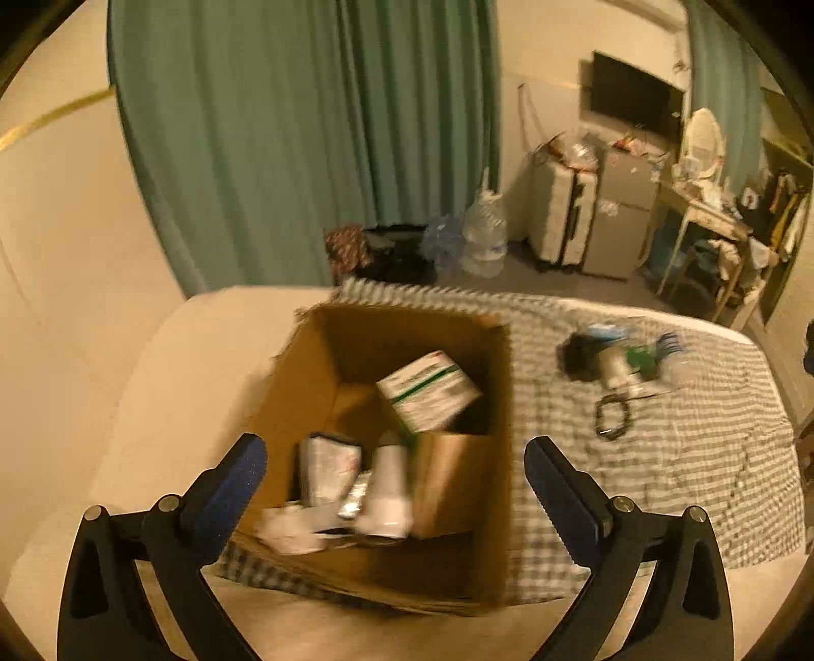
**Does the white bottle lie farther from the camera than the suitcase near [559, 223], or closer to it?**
closer

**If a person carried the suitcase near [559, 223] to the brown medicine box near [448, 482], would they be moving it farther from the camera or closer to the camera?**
closer

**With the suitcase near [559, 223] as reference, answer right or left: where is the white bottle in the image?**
left

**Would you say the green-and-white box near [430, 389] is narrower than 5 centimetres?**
No

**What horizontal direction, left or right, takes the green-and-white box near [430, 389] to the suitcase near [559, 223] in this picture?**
right

